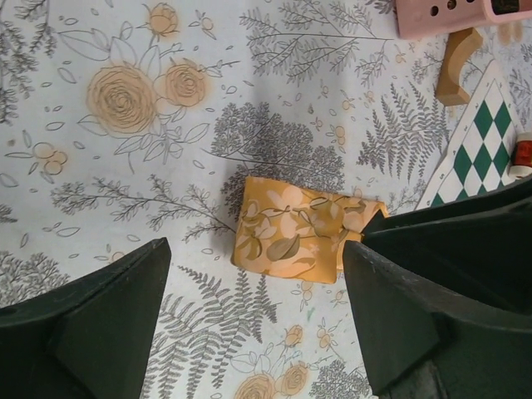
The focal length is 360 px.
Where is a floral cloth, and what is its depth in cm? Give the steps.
Pixel: (299, 222)
Endpoints: (299, 278), (317, 191)
Apparent size = sqrt((317 - 299)^2 + (278 - 191)^2) = 89 px
True size ≈ 5.5 cm
Distance = focal length * true size / apparent size = 360 * 5.5 / 89 = 22.2 cm
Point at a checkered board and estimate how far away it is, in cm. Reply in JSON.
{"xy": [470, 174], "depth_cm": 43.7}
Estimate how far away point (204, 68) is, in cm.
23.4
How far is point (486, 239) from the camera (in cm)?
15.8
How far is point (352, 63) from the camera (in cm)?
30.9
